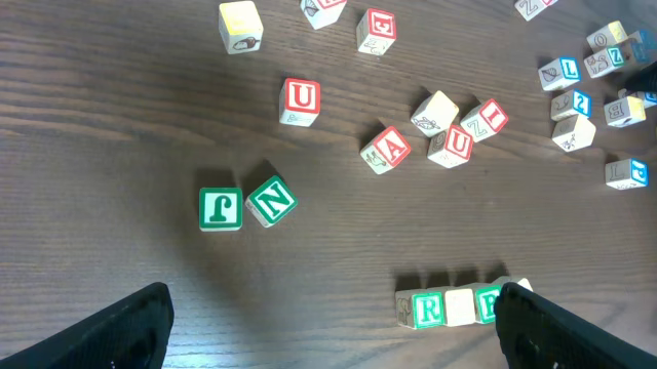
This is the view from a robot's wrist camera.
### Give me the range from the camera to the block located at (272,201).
approx. 10.3 inches

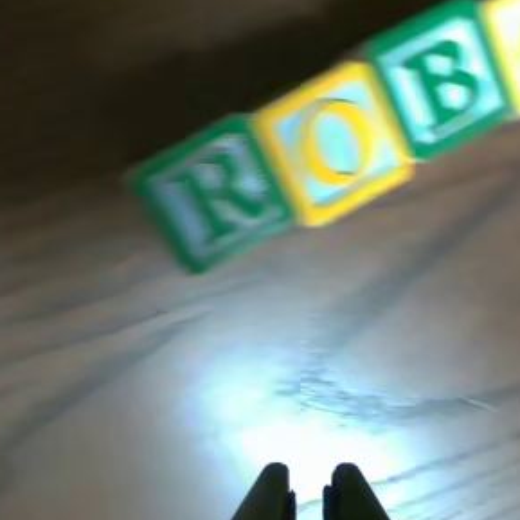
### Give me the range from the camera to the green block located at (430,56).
approx. 5.4 inches

